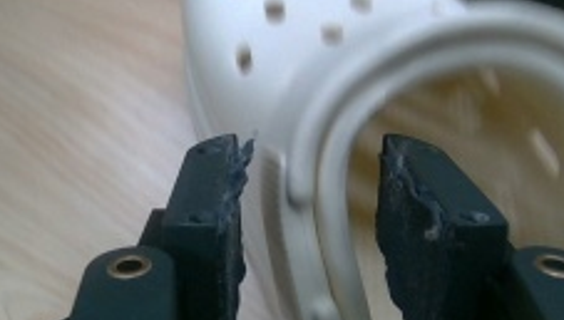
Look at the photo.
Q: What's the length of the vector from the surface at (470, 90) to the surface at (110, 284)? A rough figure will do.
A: 12 centimeters
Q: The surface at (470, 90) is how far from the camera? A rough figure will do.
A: 16 centimeters
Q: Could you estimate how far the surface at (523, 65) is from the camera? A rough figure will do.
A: 13 centimeters
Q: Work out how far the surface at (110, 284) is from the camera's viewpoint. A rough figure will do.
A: 7 centimeters
